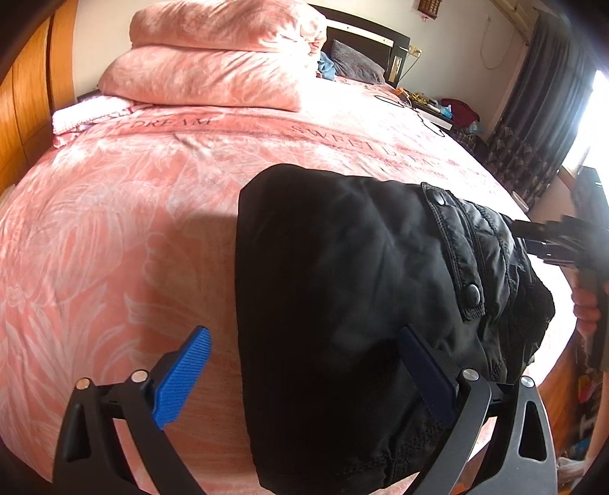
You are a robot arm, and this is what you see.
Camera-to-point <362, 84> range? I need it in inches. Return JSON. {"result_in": 45.2}
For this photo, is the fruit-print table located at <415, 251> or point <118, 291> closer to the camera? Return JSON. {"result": null}
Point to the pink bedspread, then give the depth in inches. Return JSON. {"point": [113, 228], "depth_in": 8.0}
